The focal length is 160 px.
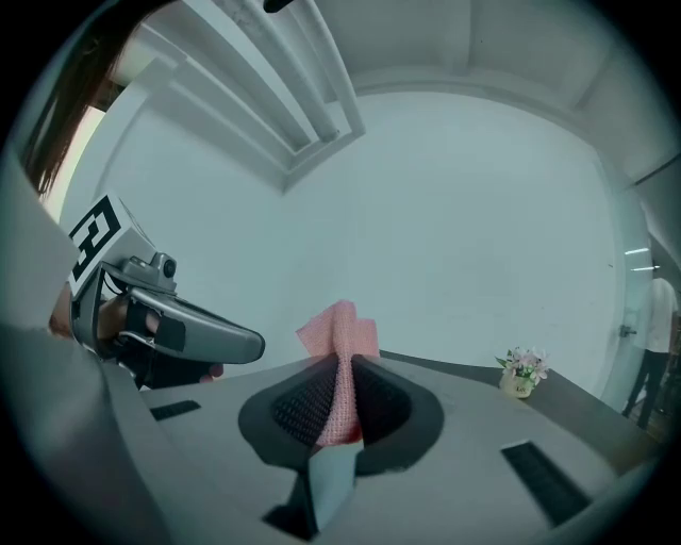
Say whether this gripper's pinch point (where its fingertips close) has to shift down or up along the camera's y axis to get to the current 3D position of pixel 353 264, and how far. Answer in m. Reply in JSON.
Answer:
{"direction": "up", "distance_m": 0.101}

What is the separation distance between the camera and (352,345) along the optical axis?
112mm

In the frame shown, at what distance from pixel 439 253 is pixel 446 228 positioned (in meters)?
0.136

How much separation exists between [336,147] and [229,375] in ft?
5.184

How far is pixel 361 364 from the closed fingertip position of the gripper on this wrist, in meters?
0.023

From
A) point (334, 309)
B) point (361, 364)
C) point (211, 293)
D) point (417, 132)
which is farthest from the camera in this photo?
point (417, 132)

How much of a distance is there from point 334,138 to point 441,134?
28.87 inches

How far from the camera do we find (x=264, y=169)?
908 millimetres

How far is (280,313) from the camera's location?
0.979 metres

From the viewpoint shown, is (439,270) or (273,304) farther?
(273,304)

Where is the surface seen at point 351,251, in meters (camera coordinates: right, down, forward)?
(0.044, -0.117, 0.861)

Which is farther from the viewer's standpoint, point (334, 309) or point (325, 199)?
point (325, 199)

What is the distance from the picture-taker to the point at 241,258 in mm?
834

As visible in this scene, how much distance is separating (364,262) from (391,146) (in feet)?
2.509

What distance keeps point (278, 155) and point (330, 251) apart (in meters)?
0.847

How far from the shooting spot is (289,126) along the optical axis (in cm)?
89.9

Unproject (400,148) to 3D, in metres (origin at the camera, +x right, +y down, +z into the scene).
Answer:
(0.351, -0.769, 0.818)

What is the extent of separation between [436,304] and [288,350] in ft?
2.872

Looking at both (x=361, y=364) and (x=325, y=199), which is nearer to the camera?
(x=361, y=364)

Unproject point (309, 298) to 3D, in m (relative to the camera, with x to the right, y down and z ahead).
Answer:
(-0.198, 0.145, 0.918)

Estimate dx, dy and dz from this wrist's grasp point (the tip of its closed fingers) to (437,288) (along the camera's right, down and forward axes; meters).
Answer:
(0.450, 0.020, 0.589)

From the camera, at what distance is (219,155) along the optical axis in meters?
0.616

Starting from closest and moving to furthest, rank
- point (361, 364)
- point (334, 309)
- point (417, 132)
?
point (361, 364) < point (334, 309) < point (417, 132)

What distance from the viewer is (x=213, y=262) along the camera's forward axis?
2.247 ft

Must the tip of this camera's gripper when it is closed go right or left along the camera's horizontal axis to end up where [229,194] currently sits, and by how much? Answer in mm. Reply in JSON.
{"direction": "left", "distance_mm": 615}

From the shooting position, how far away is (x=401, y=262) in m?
0.767

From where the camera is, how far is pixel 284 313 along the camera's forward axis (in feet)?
3.175
